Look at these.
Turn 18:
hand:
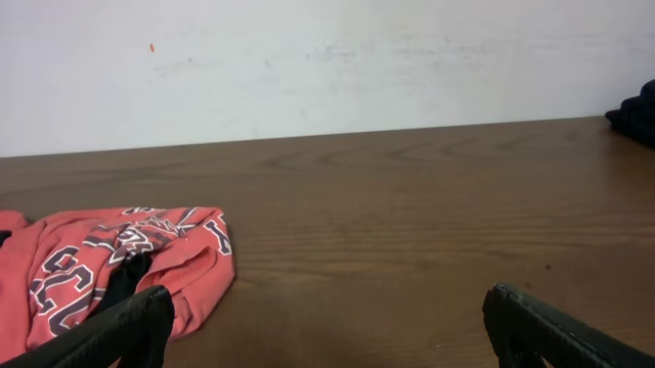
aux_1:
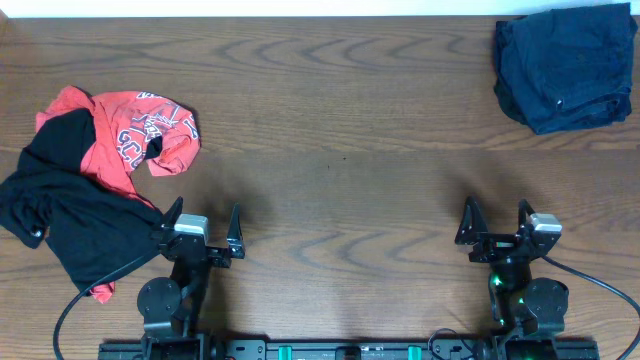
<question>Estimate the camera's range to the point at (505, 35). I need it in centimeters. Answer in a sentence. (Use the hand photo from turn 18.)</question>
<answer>Looking through the camera, the point at (505, 35) is about 56.9cm away.</answer>
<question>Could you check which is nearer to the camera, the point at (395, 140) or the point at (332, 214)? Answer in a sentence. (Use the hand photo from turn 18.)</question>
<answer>In the depth comparison of the point at (395, 140) and the point at (332, 214), the closer one is the point at (332, 214).</answer>
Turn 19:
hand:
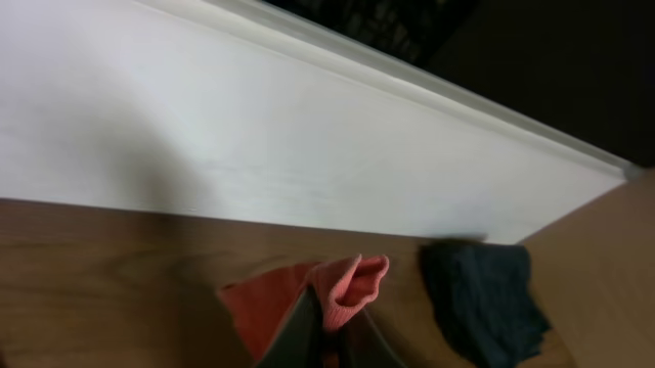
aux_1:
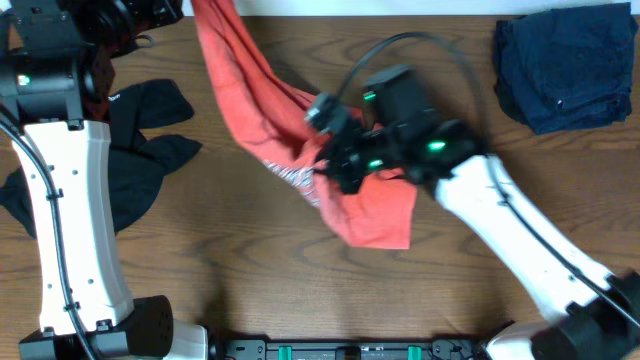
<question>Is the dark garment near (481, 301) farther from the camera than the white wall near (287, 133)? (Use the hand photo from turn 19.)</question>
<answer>yes</answer>
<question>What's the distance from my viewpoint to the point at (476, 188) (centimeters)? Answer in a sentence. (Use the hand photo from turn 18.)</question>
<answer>The range from the camera to the point at (476, 188) is 45.4cm.</answer>
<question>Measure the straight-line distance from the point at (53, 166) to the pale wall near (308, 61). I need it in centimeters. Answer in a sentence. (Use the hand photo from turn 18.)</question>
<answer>As the crow flies, the point at (53, 166) to the pale wall near (308, 61) is 45.5cm.</answer>
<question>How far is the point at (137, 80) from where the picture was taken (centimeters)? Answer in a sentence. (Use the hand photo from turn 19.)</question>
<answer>The estimated depth of the point at (137, 80) from the camera is 36.4cm.</answer>
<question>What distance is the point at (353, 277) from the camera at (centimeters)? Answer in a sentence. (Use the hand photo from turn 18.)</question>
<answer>The z-distance from the camera to the point at (353, 277) is 32.3cm.</answer>
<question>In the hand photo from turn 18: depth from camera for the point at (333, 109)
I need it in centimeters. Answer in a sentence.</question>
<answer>The distance from the camera to the point at (333, 109) is 60.4cm.</answer>
